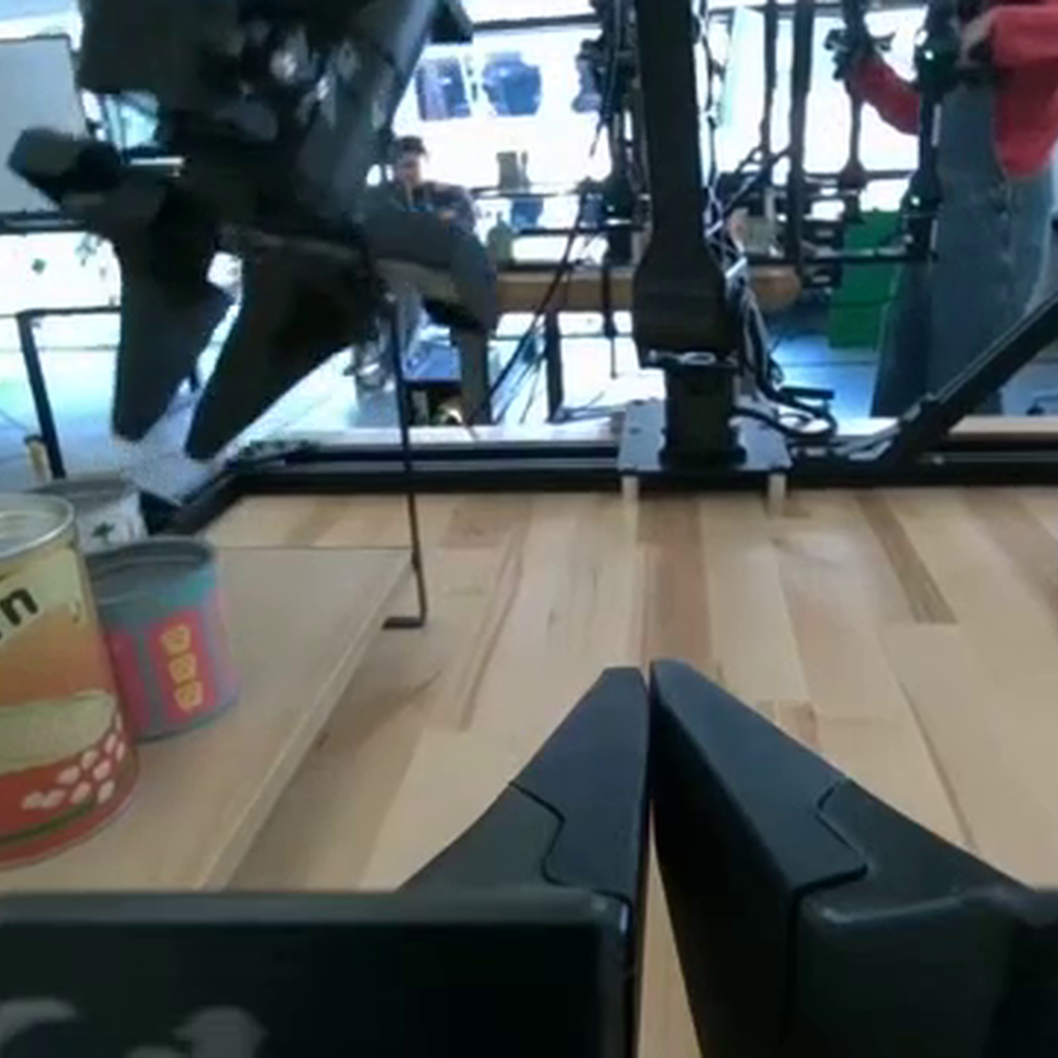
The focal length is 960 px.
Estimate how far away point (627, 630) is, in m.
0.512
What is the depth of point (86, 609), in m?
0.298
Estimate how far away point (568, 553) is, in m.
0.610
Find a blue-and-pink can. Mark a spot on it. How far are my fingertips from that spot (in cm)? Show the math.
Where the fingertips would meet: pixel (641, 704), depth ≈ 11.0 cm
Blue-and-pink can: pixel (154, 574), depth ≈ 36.0 cm
Forward = object depth - fingertip depth = 36.0 - 11.0 = 25.0 cm
Right of the fingertips ≈ -16.1 cm
Down from the fingertips ≈ -0.5 cm
Total distance = √(forward² + right² + down²) = √(25.0² + (-16.1)² + (-0.5)²) = 29.7 cm
